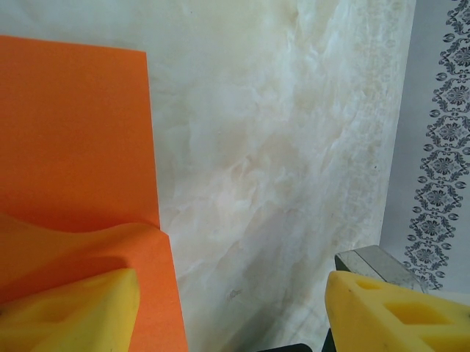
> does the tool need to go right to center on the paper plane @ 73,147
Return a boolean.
false
